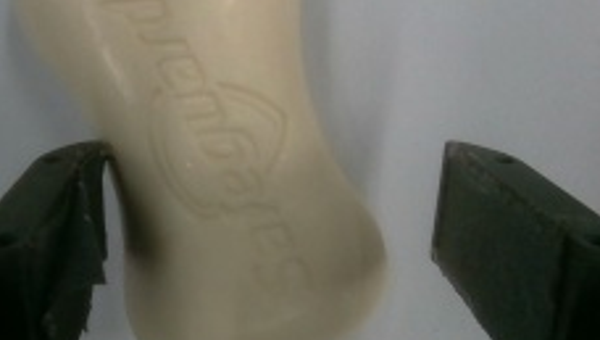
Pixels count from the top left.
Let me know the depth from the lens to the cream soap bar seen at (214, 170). approx. 0.101 metres
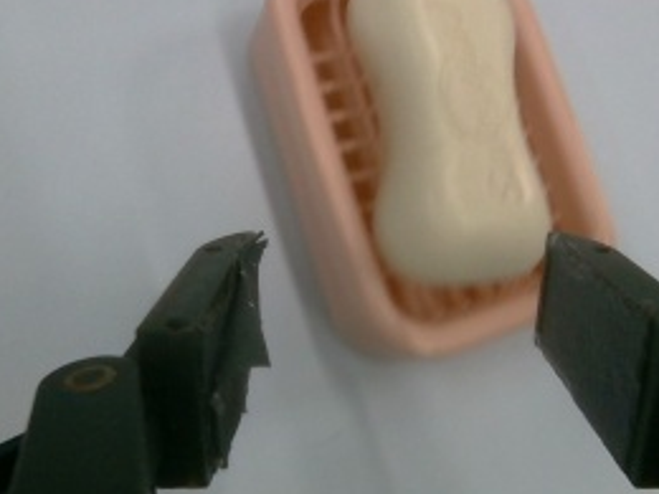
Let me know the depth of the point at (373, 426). approx. 0.170 metres
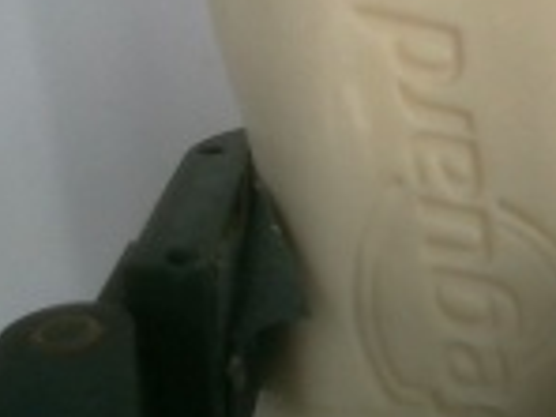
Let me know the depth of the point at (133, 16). approx. 0.168 metres
